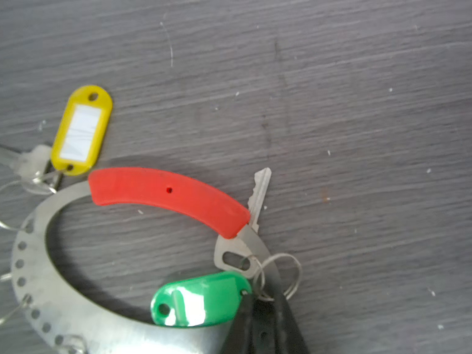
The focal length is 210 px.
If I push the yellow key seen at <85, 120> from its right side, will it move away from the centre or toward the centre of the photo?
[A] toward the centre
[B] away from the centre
B
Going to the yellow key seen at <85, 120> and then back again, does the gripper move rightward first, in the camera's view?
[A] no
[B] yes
A
